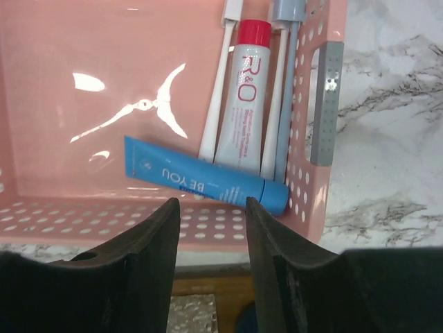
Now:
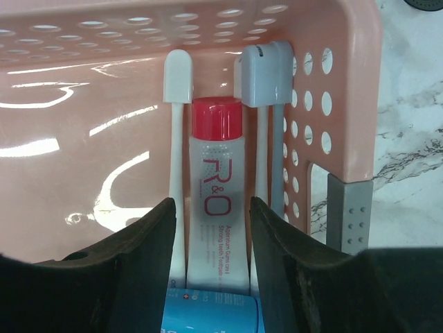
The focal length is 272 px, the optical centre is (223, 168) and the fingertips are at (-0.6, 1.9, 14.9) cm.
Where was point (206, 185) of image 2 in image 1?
[242, 75]
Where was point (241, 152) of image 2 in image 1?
[267, 56]
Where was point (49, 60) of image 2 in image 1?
out of view
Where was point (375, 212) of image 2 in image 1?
[360, 135]
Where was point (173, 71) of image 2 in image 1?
out of view
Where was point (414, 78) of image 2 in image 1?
[391, 34]
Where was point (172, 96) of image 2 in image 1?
[229, 14]
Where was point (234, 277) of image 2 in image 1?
[249, 160]
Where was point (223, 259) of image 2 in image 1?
[244, 140]
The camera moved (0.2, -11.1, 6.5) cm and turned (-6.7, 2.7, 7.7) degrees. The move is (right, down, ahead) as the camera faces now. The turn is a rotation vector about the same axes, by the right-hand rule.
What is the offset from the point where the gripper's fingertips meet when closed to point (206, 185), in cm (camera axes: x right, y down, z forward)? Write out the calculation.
In image 1: (242, 75)
Lens distortion: small
Corrected for the turn = (242, 75) rotated by (6.7, -2.7, -7.7) degrees = (214, 37)
Disparity in y = 37 − 185 = -148 px
Pixels from centre = 37 − 168 = -131 px
Depth = (focal length × move down − pixels from centre × move ahead) ÷ disparity = (272 × (-11.1) − (-131) × 6.5) ÷ (-148) = (-3019.2 − (-851.5)) ÷ (-148) = -2167.7 ÷ (-148) = 14.6 cm
Right of the camera = (x − centre x) × depth ÷ focal length = (206 − 223) × 14.6 ÷ 272 = -0.9 cm
Down from the camera = (y − centre y) × depth ÷ focal length = (185 − 168) × 14.6 ÷ 272 = 0.9 cm
From the fingertips = (right, down, depth) − fingertips = (-0.9, 0.9, 14.6) − (-0.6, 1.9, 14.9) = (-0.3, -1.0, -0.3) cm
Is that point where the fingertips would close? maybe
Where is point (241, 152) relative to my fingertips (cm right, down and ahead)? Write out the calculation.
In image 1: (267, 56)
Lens distortion: small
Corrected for the turn = (267, 56) rotated by (6.7, -2.7, -7.7) degrees = (238, 13)
Disparity in y = 13 − 152 = -139 px
Pixels from centre = 13 − 168 = -155 px
Depth = (focal length × move down − pixels from centre × move ahead) ÷ disparity = (272 × (-11.1) − (-155) × 6.5) ÷ (-139) = (-3019.2 − (-1007.5)) ÷ (-139) = -2011.7 ÷ (-139) = 14.5 cm
Right of the camera = (x − centre x) × depth ÷ focal length = (241 − 223) × 14.5 ÷ 272 = 1.0 cm
Down from the camera = (y − centre y) × depth ÷ focal length = (152 − 168) × 14.5 ÷ 272 = -0.9 cm
From the fingertips = (right, down, depth) − fingertips = (1.0, -0.9, 14.5) − (-0.6, 1.9, 14.9) = (1.6, -2.8, -0.4) cm
Is that point where the fingertips would close? no
